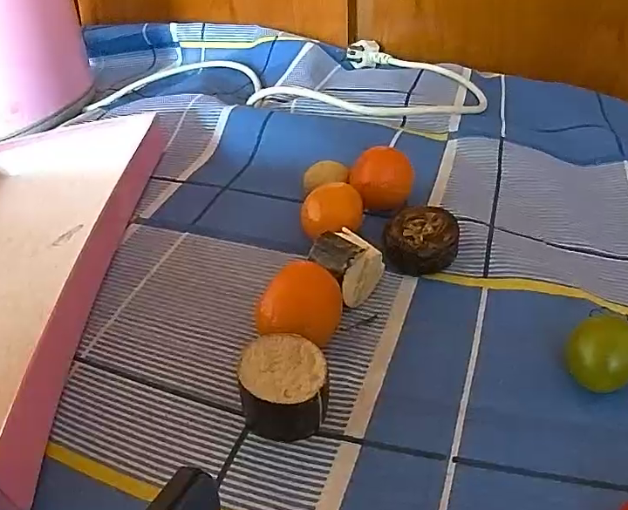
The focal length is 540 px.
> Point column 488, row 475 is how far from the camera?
It's 17.1 centimetres away.
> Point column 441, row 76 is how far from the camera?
It's 45.8 centimetres away.
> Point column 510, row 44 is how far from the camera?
It's 47.6 centimetres away.
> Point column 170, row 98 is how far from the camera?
It's 43.7 centimetres away.
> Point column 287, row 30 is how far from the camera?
It's 54.6 centimetres away.
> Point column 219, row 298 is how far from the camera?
It's 26.1 centimetres away.
